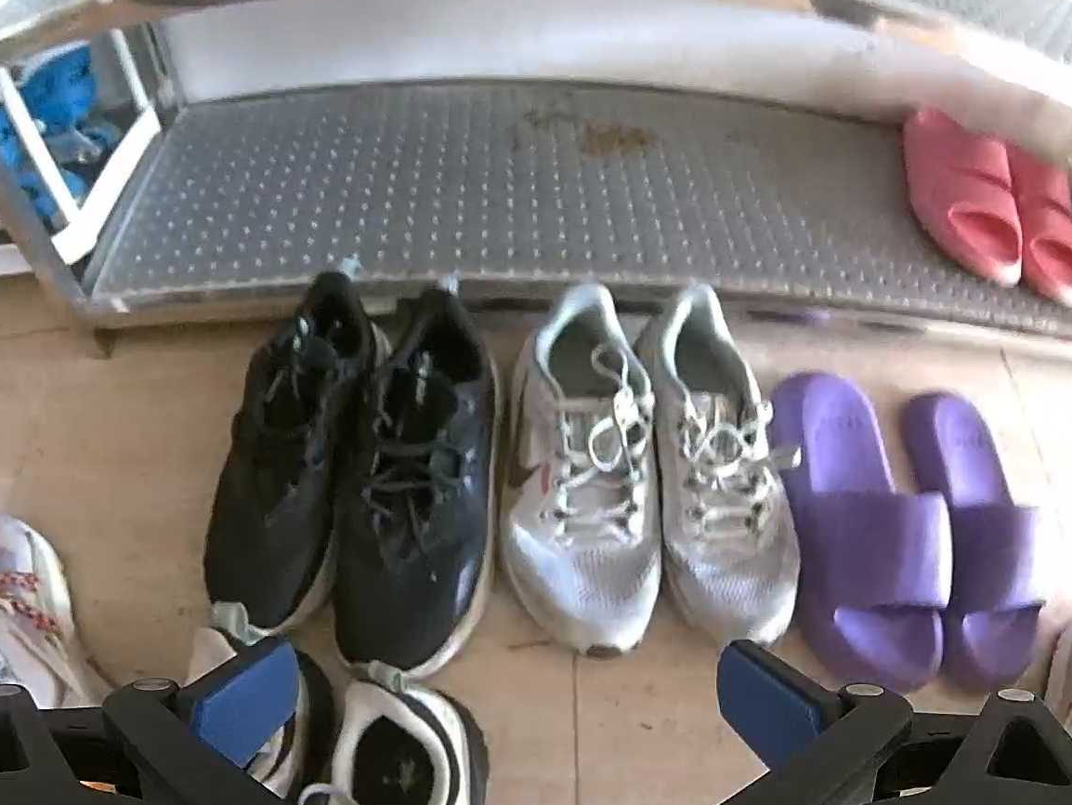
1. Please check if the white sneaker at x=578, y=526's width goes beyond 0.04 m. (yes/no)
yes
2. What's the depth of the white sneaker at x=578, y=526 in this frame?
Estimated at 416 mm.
